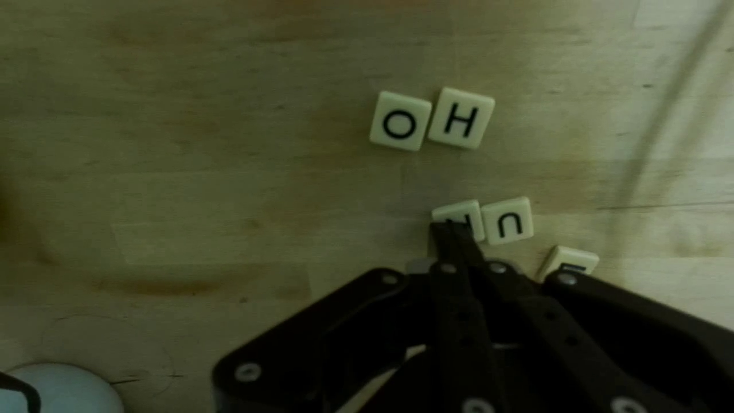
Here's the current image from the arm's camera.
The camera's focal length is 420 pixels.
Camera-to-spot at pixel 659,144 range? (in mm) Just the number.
154
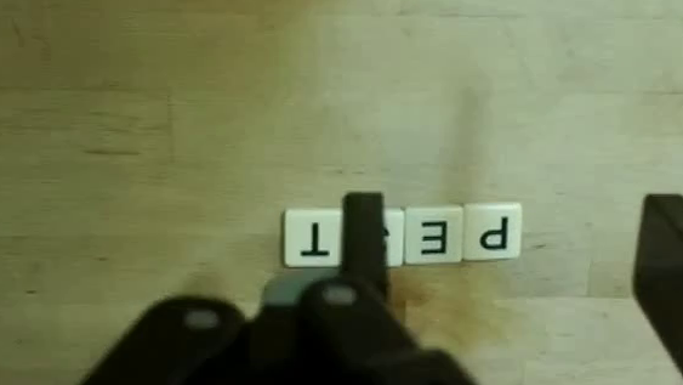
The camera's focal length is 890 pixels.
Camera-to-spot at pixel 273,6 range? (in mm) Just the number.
259
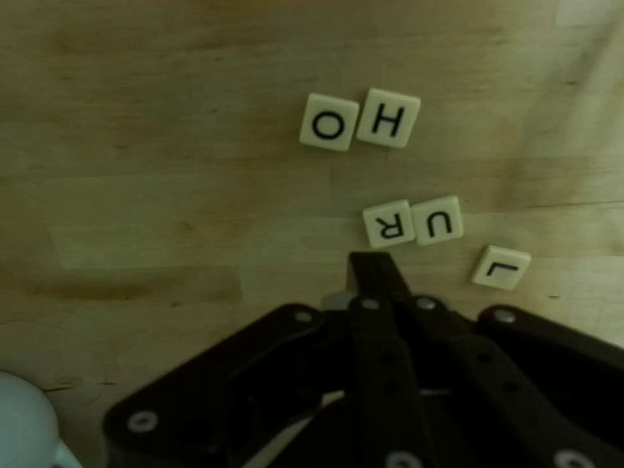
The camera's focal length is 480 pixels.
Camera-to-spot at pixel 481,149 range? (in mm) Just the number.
185
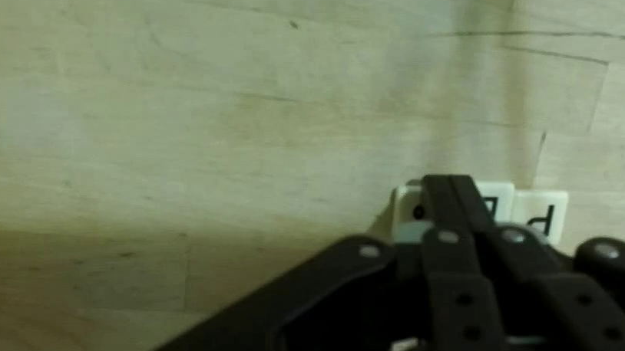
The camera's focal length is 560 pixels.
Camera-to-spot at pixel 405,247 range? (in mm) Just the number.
132
